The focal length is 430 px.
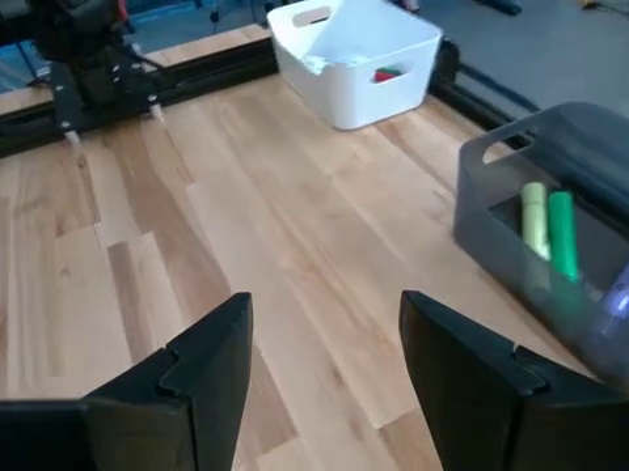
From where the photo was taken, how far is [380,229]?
383 mm

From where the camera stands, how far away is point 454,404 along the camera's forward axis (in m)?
0.080

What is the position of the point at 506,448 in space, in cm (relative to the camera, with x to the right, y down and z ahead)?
(2.8, 3.2, 6.4)

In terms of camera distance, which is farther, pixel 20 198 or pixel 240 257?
pixel 20 198

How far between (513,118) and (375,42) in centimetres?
22.1

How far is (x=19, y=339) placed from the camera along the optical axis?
1.050 ft

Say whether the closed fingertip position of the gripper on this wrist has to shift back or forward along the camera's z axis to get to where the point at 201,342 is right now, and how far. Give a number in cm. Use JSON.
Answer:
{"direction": "back", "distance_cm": 3.3}

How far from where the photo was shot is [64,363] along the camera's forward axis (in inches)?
11.99

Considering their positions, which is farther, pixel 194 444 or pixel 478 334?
pixel 478 334

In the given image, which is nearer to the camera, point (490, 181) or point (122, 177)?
point (490, 181)

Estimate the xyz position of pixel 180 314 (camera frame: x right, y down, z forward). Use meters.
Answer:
(-0.106, 0.063, 0.331)

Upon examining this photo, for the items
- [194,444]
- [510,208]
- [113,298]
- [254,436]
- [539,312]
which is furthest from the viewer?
[510,208]

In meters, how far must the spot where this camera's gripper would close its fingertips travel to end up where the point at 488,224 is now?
0.241

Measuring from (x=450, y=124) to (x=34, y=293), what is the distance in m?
0.449

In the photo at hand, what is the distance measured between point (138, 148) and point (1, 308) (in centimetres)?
22.8

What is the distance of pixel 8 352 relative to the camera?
1.025 ft

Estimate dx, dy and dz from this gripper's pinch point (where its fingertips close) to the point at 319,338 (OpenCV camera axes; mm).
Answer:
(-2, 56, 202)

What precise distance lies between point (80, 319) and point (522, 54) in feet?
8.739

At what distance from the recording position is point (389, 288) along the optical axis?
1.112 ft

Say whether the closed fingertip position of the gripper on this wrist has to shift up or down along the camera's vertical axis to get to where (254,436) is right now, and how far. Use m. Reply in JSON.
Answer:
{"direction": "down", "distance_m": 0.108}

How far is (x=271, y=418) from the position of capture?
0.273 meters

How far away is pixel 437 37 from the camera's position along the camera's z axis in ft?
1.515

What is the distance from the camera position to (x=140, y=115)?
53.8 cm

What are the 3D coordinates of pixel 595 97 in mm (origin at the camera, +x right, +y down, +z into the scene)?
(1316, -650, 2063)

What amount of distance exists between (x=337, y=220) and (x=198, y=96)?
30.1 cm

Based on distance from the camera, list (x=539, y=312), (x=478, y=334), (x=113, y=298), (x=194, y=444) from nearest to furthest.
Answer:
1. (x=194, y=444)
2. (x=478, y=334)
3. (x=539, y=312)
4. (x=113, y=298)

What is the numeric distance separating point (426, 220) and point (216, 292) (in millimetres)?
194
